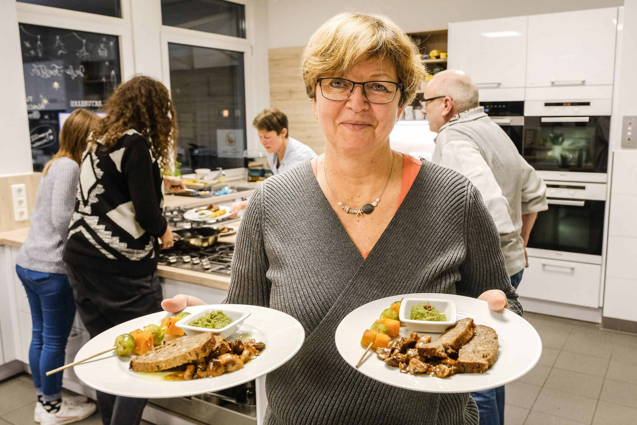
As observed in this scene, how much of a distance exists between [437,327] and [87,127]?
216cm

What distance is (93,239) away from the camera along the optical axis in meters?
2.11

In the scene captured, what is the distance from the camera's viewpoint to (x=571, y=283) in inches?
154

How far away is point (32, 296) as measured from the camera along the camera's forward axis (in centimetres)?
263

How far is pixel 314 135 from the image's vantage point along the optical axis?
555 cm

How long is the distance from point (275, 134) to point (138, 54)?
1661mm

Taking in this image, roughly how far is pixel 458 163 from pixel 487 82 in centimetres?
226

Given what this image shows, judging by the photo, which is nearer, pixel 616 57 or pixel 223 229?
pixel 223 229

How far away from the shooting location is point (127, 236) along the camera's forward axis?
214 centimetres

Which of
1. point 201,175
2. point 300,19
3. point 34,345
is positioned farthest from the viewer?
point 300,19

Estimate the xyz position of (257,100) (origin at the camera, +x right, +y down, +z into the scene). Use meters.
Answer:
(-0.70, -1.29, 5.83)

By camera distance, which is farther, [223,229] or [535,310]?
[535,310]

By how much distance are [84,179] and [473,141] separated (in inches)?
64.5

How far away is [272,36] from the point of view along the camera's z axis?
229 inches

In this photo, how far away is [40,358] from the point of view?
2.64 m

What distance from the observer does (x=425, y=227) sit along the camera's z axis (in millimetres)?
1067

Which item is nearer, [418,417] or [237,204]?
[418,417]

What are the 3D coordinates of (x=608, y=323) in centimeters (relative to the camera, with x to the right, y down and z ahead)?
(215, 82, 375)

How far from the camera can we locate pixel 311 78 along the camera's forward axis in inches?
41.7

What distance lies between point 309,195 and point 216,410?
1.52 metres

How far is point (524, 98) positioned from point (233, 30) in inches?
125

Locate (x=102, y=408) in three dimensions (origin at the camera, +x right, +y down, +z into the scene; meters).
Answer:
(-1.01, 0.92, 2.37)

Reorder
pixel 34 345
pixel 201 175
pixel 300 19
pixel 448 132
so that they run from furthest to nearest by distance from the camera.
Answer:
pixel 300 19 > pixel 201 175 > pixel 34 345 > pixel 448 132
